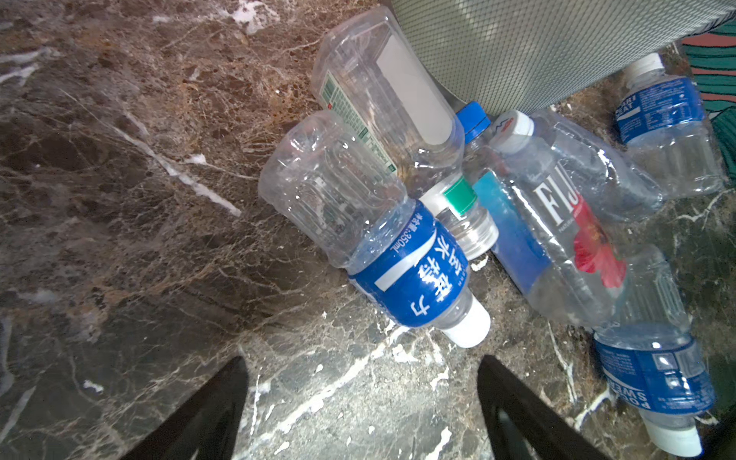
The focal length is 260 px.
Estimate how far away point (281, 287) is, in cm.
17.0
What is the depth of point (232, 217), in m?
0.167
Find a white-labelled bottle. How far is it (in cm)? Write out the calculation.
Location: (372, 82)
Edges: (336, 27), (478, 256)
Size in the image = √((478 − 336)² + (256 − 27)²) = 269 px
Actual size ≈ 16.1 cm
Distance from the camera = focal length × actual size / size in the image = 260 × 16.1 / 269 = 15.6 cm
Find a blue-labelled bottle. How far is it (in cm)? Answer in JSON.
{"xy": [331, 186], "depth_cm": 13.2}
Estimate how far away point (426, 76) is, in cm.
16.5
